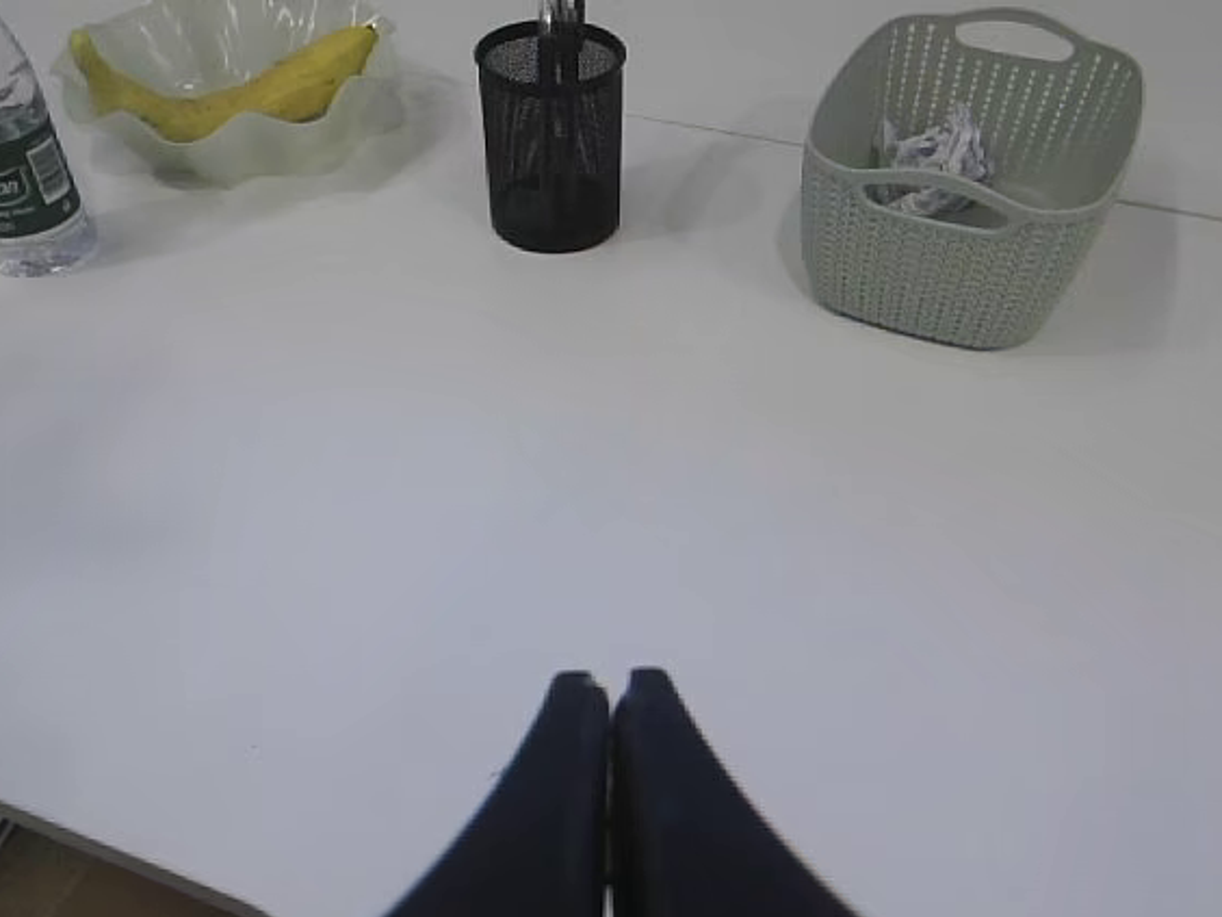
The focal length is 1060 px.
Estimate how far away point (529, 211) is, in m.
0.610
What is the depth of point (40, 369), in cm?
54.6
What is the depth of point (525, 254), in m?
0.618
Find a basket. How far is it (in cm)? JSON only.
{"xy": [971, 280], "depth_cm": 52.1}
